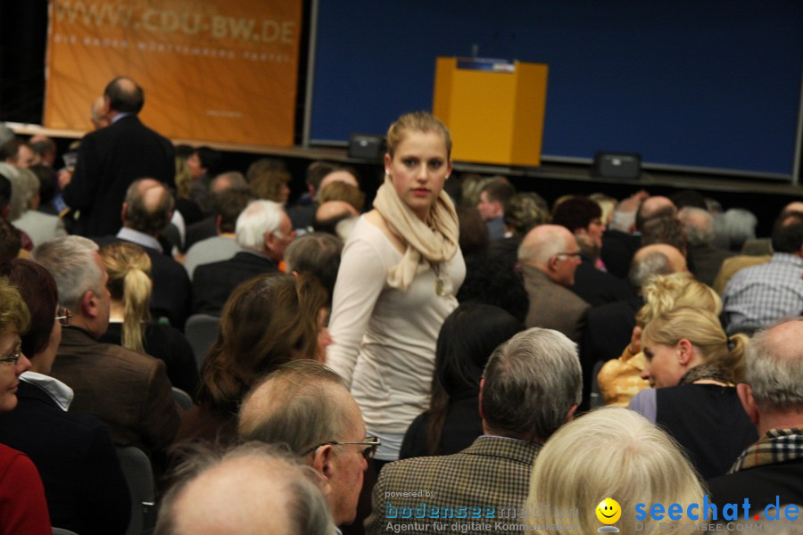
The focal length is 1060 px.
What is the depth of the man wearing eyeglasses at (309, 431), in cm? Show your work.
Endpoints: (241, 403), (358, 506)
Physical size ≈ 28.5 cm
Apparent size = √((358 − 241)² + (506 − 403)²) = 156 px
Distance = focal length × physical size ÷ apparent size = 1060 × 28.5 ÷ 156 = 193.7 cm
